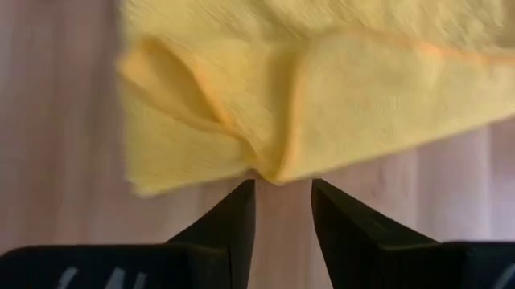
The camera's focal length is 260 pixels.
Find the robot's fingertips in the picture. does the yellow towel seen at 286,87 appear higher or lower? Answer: higher
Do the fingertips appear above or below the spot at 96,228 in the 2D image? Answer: above
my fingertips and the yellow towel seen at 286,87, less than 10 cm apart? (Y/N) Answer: Y
